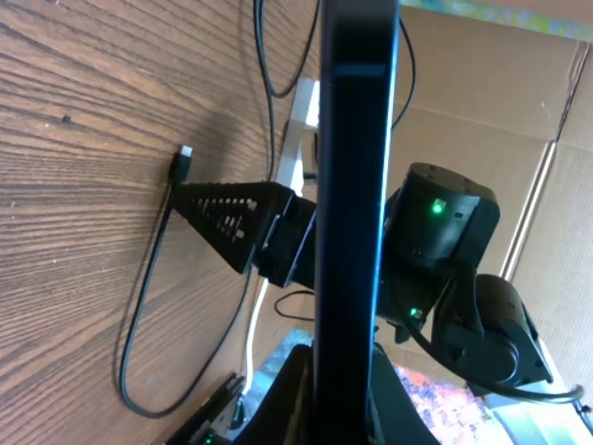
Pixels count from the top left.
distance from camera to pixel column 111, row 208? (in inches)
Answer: 10.4
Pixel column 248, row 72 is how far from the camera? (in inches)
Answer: 15.0
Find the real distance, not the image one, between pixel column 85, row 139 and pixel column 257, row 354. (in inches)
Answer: 22.3
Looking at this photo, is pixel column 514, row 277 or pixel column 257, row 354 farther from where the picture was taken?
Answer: pixel column 514, row 277
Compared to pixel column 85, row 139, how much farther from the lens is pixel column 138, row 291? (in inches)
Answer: 3.6
